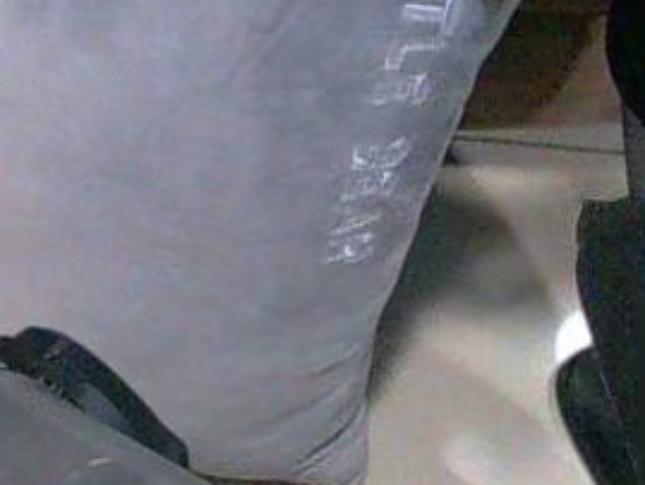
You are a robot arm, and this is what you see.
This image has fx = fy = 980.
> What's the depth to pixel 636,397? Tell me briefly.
4 inches, roughly.
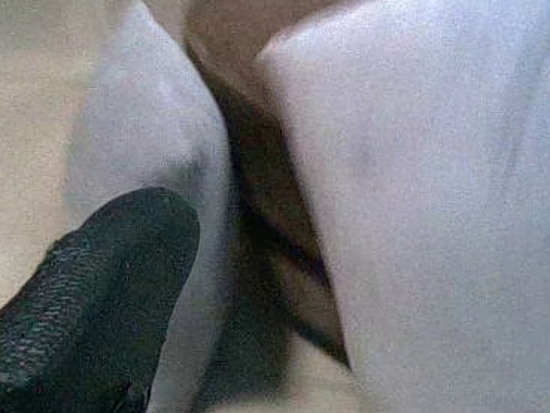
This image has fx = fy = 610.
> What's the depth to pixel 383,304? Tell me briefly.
13 inches, roughly.
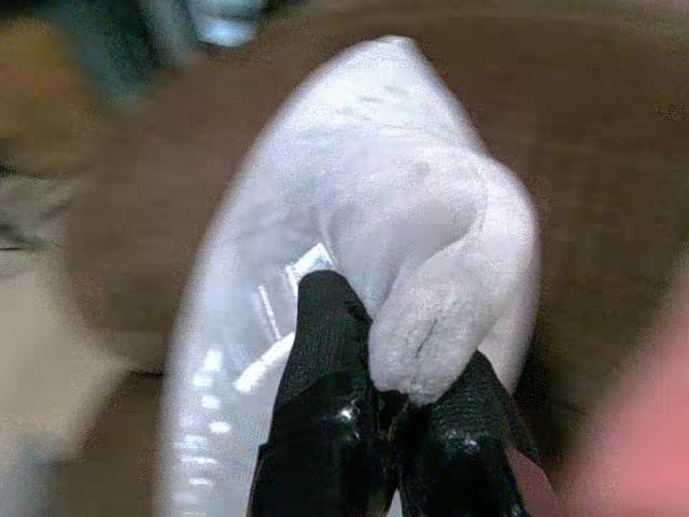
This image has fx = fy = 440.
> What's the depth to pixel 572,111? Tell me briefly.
14 inches, roughly.
